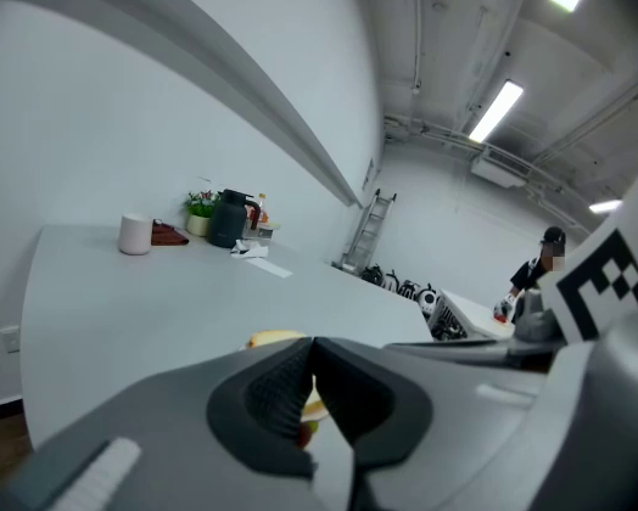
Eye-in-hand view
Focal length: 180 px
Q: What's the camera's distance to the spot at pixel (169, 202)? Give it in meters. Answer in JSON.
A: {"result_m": 0.55}
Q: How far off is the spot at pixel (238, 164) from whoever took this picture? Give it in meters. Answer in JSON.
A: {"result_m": 0.78}
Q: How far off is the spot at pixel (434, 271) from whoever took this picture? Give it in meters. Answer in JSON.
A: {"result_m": 3.16}
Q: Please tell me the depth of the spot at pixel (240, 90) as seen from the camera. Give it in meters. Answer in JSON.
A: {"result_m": 0.59}
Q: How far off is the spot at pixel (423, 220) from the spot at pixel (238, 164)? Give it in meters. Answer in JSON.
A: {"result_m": 3.34}
